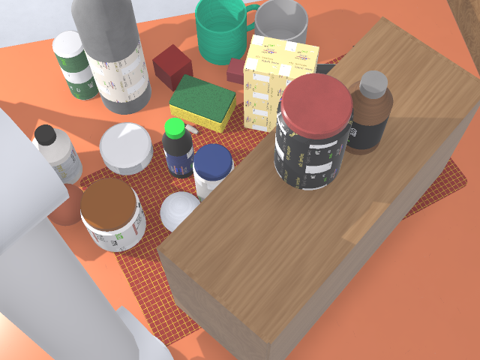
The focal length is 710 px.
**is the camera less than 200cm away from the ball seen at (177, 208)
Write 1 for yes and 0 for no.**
1

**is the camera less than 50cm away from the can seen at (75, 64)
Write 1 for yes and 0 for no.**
0

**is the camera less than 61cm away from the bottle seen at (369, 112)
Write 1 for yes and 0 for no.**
0

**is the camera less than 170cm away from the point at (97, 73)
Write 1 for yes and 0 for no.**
1

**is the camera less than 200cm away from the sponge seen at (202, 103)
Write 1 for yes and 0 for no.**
1

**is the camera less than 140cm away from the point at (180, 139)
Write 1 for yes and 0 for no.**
1

